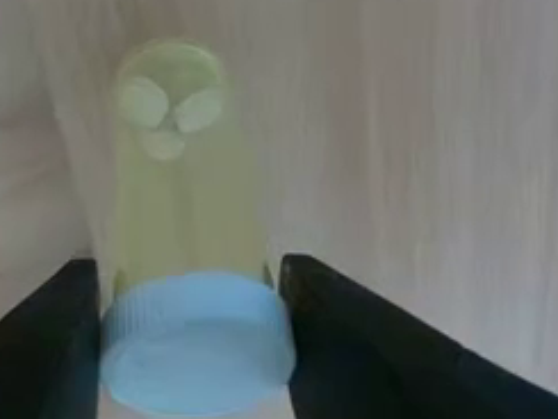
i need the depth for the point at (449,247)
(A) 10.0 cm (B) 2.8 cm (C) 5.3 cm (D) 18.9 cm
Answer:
(D) 18.9 cm
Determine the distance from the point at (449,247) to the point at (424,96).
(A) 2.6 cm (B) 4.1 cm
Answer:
(B) 4.1 cm
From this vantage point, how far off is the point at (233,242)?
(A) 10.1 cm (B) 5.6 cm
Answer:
(A) 10.1 cm
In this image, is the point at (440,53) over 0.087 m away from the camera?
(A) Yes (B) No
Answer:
(A) Yes
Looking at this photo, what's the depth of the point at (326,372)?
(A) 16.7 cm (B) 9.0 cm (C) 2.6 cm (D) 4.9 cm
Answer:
(B) 9.0 cm
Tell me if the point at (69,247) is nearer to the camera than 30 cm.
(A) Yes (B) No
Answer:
(A) Yes
